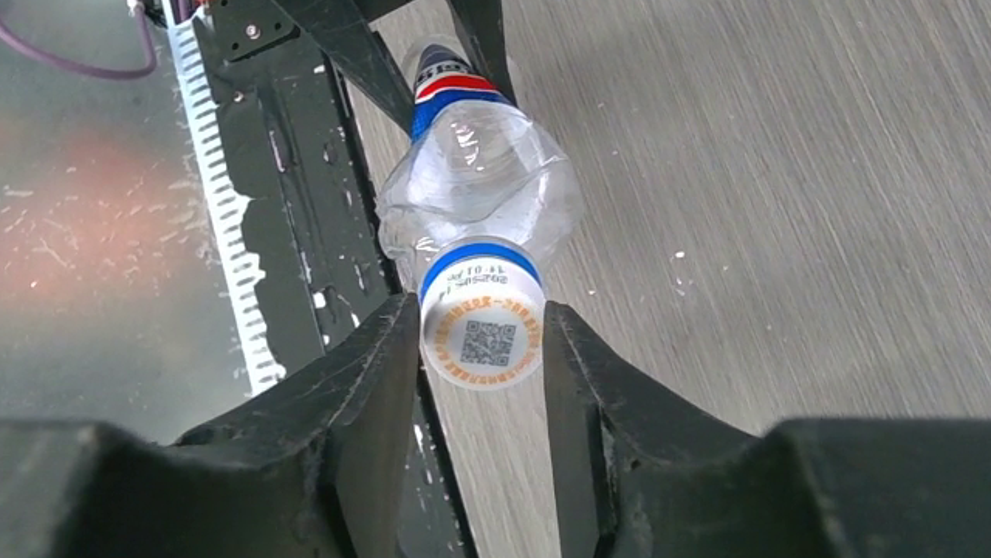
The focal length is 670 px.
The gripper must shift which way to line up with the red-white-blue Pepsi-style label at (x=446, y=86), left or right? Left
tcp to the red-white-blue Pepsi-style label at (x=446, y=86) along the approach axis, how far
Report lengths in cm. About 11.1 cm
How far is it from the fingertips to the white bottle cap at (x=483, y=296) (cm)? About 0.4 cm
